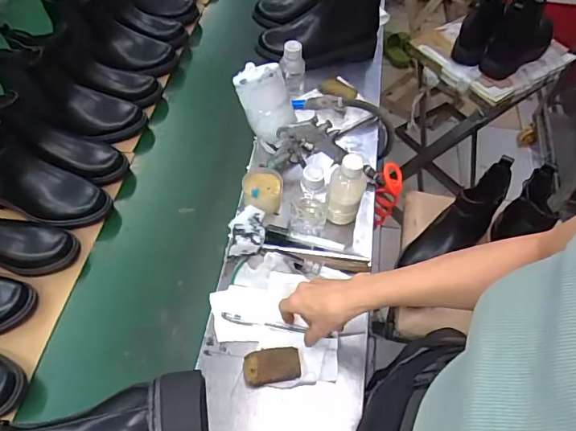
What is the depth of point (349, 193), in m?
0.695
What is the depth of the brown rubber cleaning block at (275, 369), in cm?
60.9
